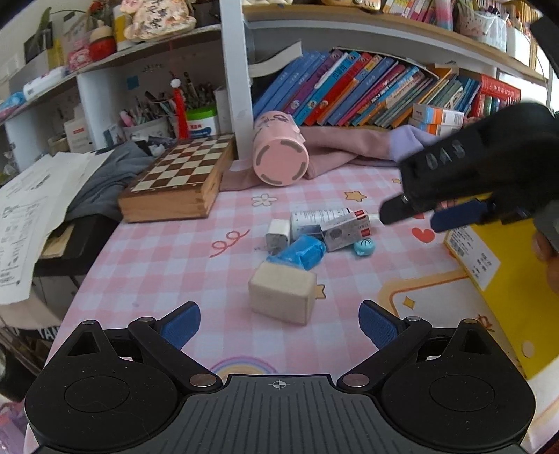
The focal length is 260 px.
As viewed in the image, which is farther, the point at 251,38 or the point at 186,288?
the point at 251,38

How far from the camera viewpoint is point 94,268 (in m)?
0.285

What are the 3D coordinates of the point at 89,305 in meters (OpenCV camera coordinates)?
(-0.222, 0.076, 0.237)

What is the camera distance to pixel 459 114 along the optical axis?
0.486 metres

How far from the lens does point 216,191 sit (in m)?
0.397

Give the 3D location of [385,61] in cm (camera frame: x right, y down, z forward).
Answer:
(24.6, -41.9, 46.8)

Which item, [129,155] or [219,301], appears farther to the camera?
[129,155]

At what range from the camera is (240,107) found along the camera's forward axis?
0.460 meters

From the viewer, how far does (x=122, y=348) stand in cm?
7.8

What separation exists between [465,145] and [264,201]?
322mm

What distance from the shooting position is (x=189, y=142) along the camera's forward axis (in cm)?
52.5

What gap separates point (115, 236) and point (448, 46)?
873mm

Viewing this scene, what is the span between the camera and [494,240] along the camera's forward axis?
0.200 meters

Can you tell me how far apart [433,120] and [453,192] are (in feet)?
1.782

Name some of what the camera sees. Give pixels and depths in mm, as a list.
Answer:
- white plug (278, 236): 280 mm
- beige block (283, 297): 204 mm
- chessboard box (178, 178): 361 mm
- pink cup (280, 157): 377 mm
- blue packet (300, 253): 259 mm
- white tube (320, 218): 290 mm

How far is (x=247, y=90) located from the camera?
1.440 feet

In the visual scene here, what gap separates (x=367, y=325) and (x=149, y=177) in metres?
0.391

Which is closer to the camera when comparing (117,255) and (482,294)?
(482,294)
